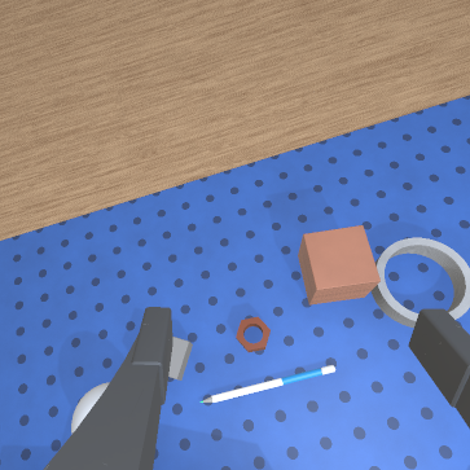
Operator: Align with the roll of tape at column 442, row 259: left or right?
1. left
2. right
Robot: 2. right
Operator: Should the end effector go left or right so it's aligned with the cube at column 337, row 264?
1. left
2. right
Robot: 2. right
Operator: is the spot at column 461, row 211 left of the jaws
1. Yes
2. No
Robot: 2. No
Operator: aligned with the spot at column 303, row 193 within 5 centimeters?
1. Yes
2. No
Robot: 2. No
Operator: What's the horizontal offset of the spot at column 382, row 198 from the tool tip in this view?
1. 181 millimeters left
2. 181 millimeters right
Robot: 2. 181 millimeters right
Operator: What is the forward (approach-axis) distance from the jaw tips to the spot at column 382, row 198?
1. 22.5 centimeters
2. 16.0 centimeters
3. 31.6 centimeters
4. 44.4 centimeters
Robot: 3. 31.6 centimeters
